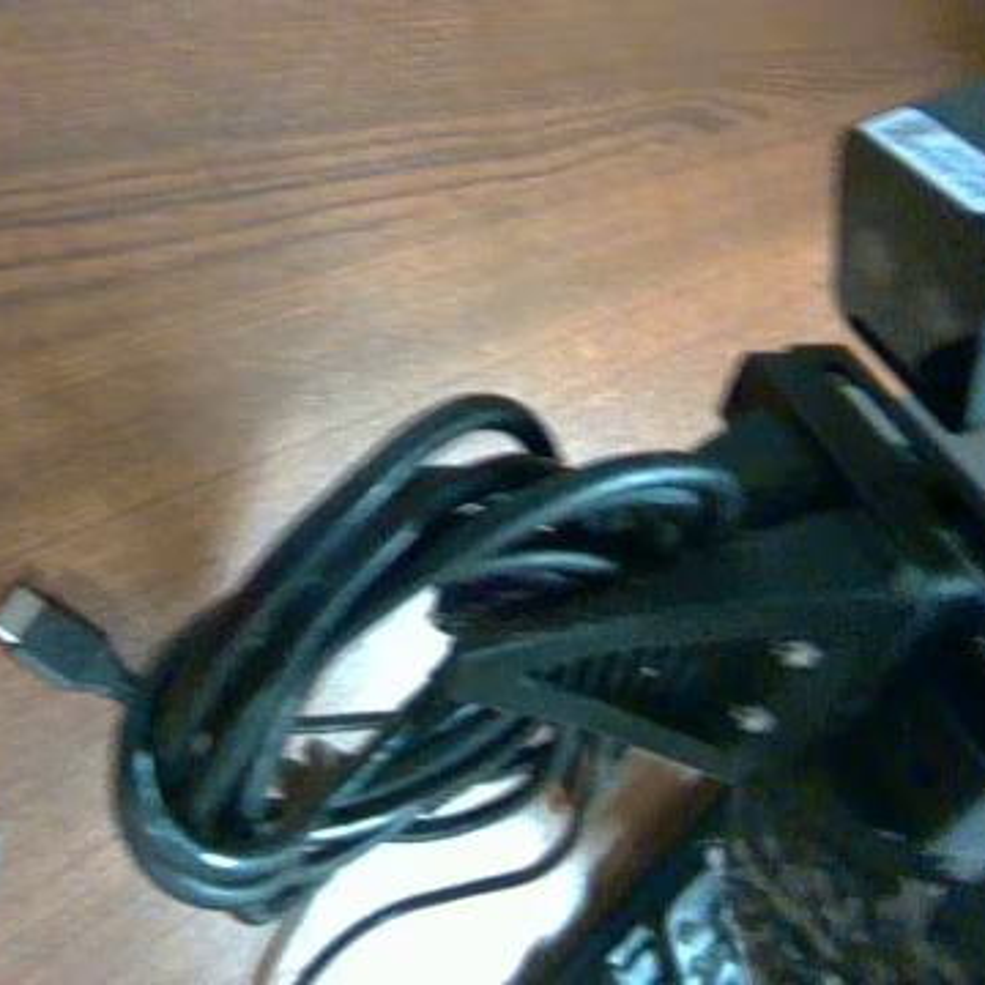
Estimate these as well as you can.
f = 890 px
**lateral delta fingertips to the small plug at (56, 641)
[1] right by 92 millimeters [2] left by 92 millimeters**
2

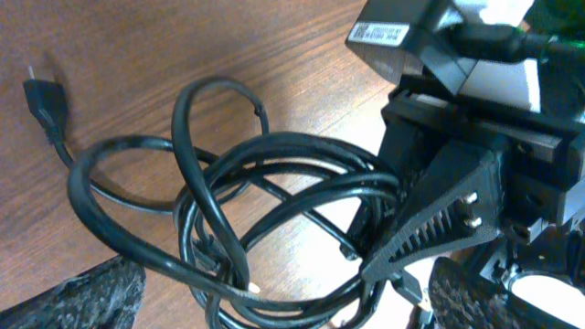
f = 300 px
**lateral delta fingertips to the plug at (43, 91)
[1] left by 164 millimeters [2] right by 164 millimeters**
1

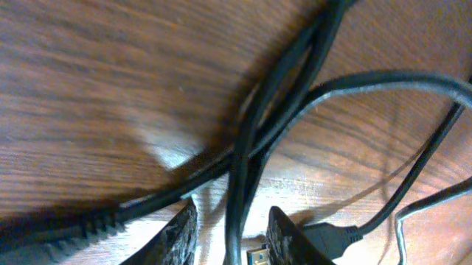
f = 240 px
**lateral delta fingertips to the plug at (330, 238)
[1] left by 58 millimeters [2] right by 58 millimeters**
2

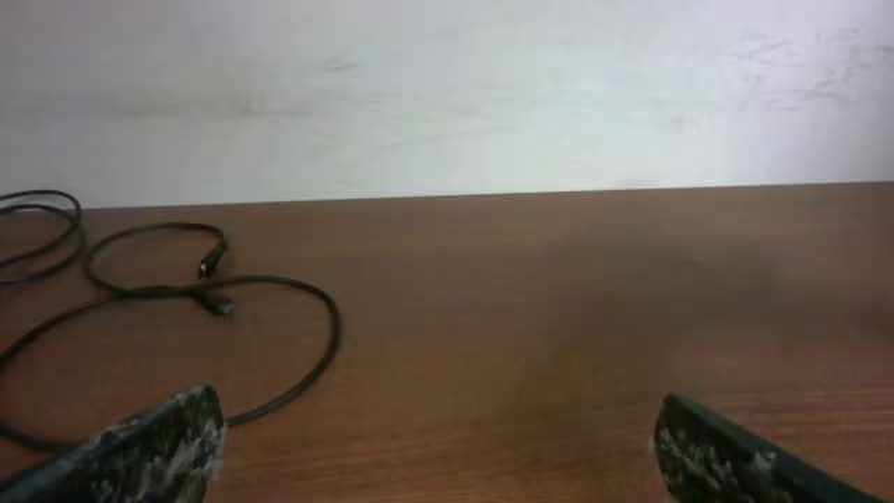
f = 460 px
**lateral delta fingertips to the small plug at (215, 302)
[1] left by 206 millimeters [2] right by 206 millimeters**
1

